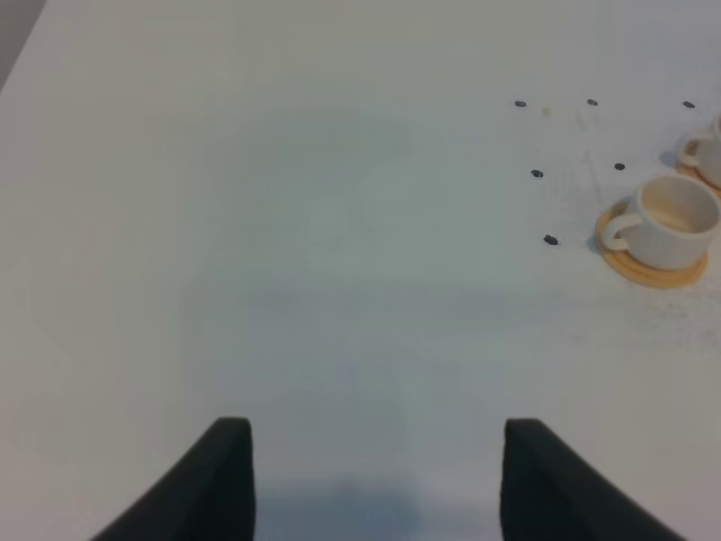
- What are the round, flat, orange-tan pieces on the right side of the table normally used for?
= They are normally used as coasters or saucers to protect a surface from drinks.
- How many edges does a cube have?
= A cube has twelve edges.
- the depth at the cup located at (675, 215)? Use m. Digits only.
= 0.410
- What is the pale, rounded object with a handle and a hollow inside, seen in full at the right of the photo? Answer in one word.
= Cup
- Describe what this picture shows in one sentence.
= Two dark gripper fingers reach over a pale, mostly empty tabletop, with off-white cups on round orange-tan bases and a few small dark pieces at the right.
